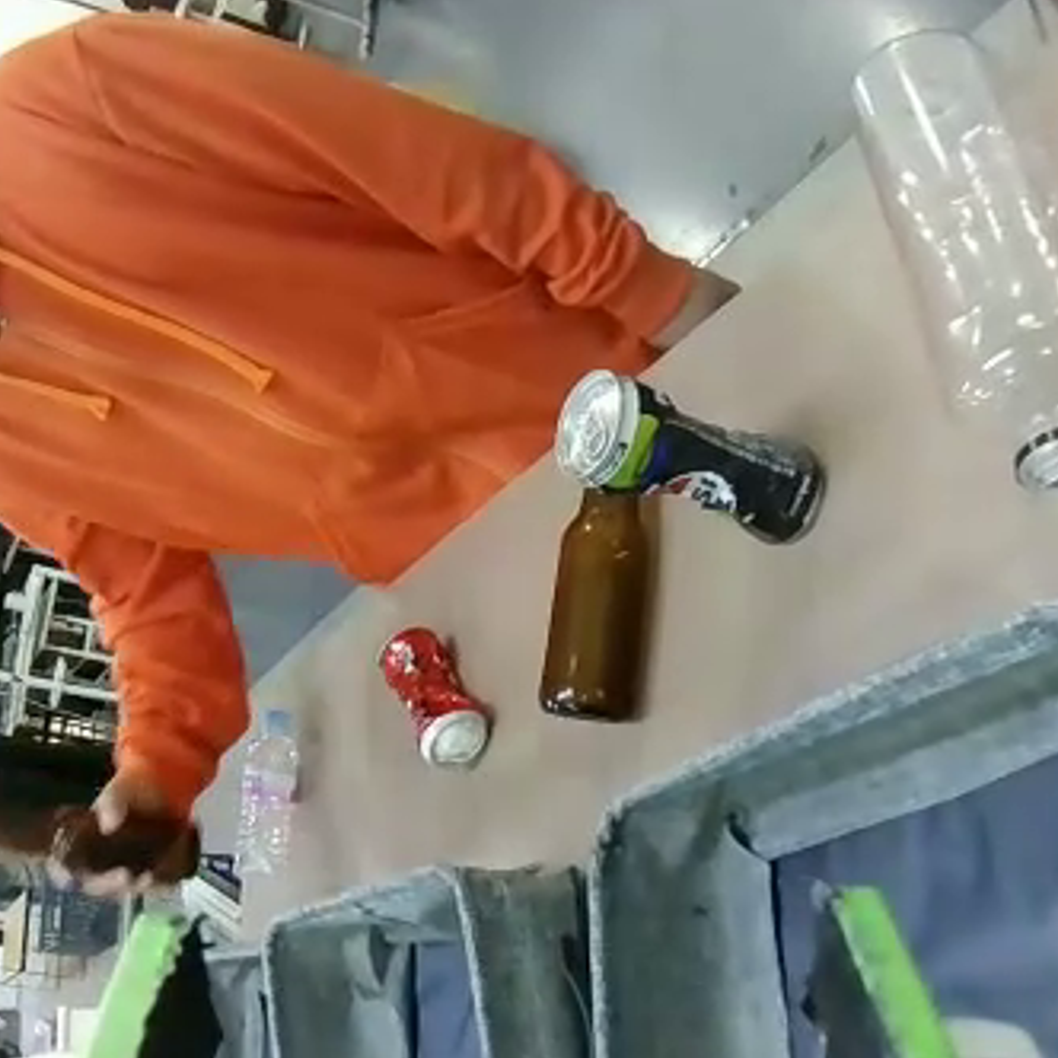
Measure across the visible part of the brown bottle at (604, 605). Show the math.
Physical size ≈ 5.7 cm
Edges: (554, 601), (649, 610)
Size in the image = √((649 − 554)² + (610 − 601)²) = 95 px
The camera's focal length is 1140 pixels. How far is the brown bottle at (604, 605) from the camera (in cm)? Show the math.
Depth = focal length × physical size / size in the image = 1140 × 5.7 / 95 = 68.4 cm
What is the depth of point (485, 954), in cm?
58.0
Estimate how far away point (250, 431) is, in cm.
88.6
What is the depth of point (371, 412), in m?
0.861
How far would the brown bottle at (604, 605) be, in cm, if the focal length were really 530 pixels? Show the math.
Depth = focal length × physical size / size in the image = 530 × 5.7 / 95 = 31.8 cm
